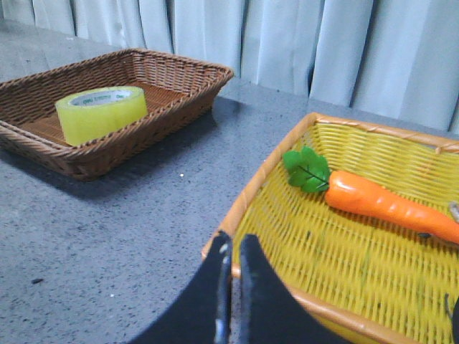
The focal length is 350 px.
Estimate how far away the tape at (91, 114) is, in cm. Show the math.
Physical size ≈ 10.6 cm
Edges: (60, 123), (144, 99)
Apparent size = √((144 − 60)² + (123 − 99)²) = 87 px
Depth = focal length × physical size / apparent size = 350 × 10.6 / 87 = 42.6 cm
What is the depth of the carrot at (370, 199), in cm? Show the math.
Physical size ≈ 3.4 cm
Edges: (363, 214), (378, 184)
Apparent size = √((378 − 363)² + (214 − 184)²) = 34 px
Depth = focal length × physical size / apparent size = 350 × 3.4 / 34 = 35.0 cm
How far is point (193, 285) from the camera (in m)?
0.082
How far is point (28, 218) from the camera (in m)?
0.362
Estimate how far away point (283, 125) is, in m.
0.577
